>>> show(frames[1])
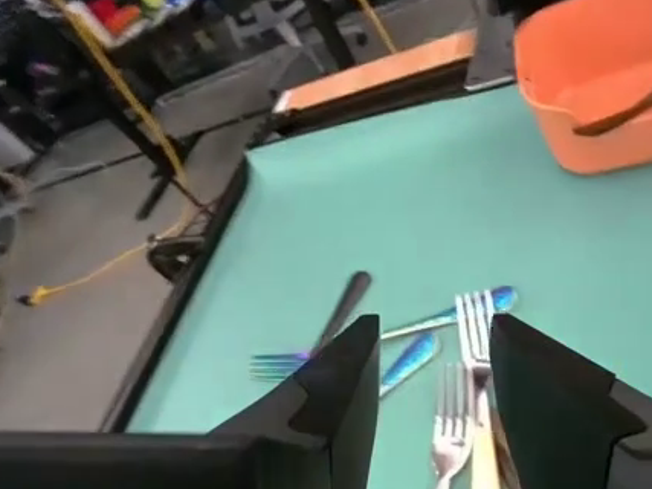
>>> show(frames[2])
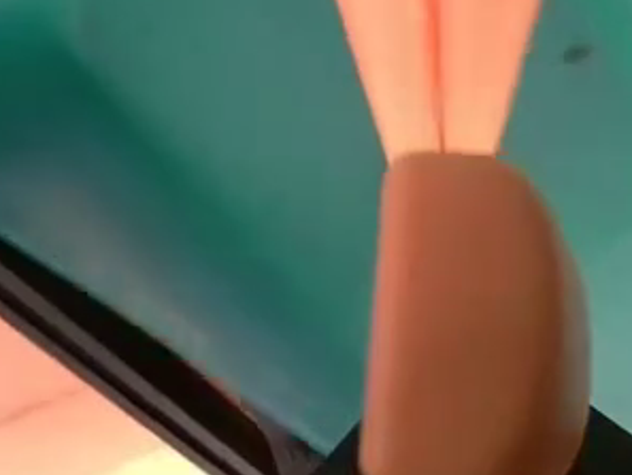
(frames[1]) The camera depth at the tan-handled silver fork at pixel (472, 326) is 326 mm.
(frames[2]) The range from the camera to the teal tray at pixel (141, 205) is 216 mm.
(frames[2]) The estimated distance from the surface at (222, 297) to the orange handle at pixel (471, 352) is 178 mm.
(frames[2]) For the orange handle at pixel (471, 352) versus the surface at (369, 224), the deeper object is the surface at (369, 224).
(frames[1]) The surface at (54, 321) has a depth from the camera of 2582 mm.
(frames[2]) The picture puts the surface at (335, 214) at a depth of 220 mm.
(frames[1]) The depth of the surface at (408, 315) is 362 mm.
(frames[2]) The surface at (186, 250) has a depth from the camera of 226 mm.
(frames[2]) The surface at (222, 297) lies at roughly 235 mm from the camera.
